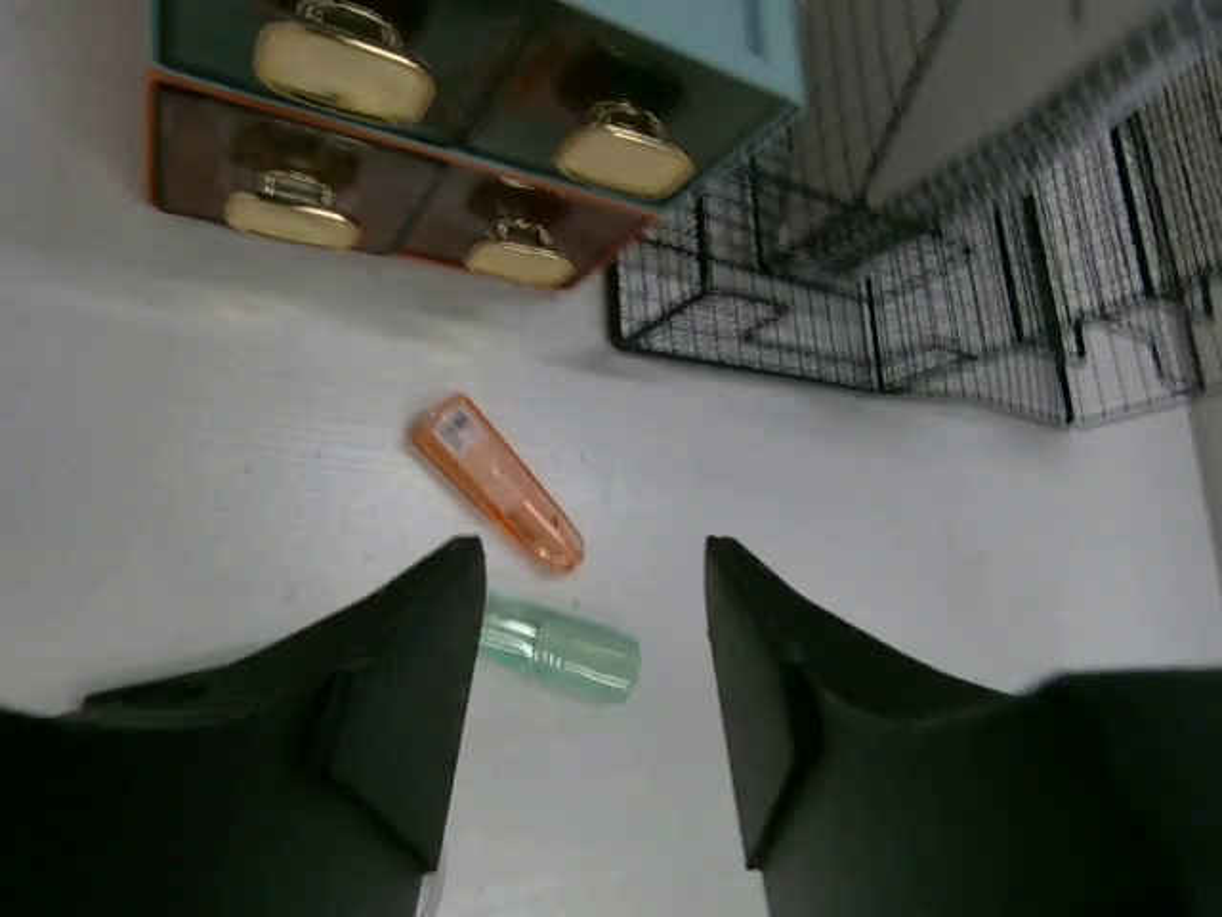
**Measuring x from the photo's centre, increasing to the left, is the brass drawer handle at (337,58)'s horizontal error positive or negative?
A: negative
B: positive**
B

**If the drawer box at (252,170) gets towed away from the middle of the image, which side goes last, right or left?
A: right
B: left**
A

